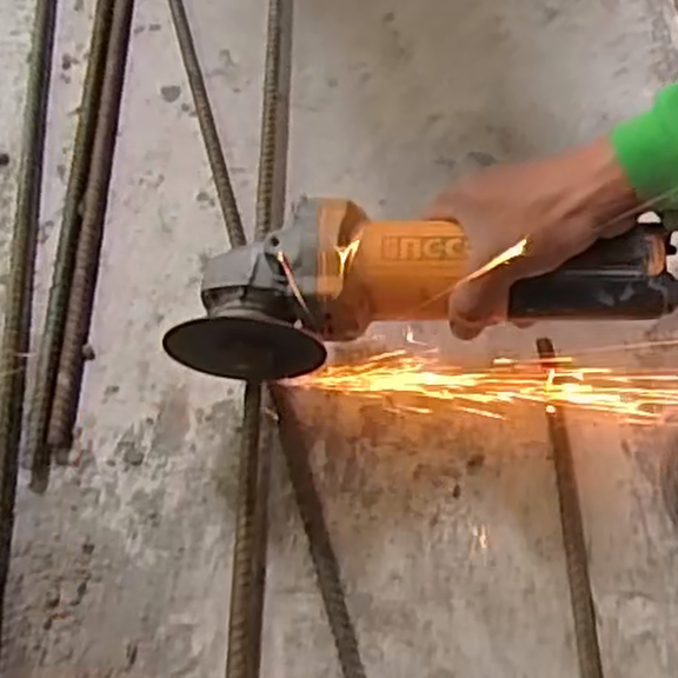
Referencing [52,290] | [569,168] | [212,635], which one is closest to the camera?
[569,168]

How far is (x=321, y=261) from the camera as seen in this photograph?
469 millimetres

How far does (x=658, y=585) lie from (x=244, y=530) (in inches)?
9.44

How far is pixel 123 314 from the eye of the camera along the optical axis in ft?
1.885

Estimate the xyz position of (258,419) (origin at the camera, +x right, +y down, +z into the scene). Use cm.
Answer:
(-4.8, 4.8, 53.9)

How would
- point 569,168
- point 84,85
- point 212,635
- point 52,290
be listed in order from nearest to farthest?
point 569,168 → point 212,635 → point 52,290 → point 84,85

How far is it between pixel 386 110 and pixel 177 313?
22.7 cm

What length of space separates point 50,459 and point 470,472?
0.815 feet

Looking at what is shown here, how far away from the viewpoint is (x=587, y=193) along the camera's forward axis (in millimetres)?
428

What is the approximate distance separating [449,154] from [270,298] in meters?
0.224

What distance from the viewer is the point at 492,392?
52.9 cm

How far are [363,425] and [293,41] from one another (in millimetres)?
328

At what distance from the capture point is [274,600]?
0.492 meters

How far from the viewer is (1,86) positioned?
660 mm

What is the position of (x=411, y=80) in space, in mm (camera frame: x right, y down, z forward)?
(57, -203, 676)

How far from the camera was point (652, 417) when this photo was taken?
531 mm

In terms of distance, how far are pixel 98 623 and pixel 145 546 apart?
46 mm

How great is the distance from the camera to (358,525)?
1.686 feet

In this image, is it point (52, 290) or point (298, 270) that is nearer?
point (298, 270)

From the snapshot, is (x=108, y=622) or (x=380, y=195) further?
(x=380, y=195)

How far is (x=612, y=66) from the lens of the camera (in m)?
0.686

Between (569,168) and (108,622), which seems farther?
(108,622)

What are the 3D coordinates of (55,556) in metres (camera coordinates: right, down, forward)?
(-0.156, 0.120, 0.504)
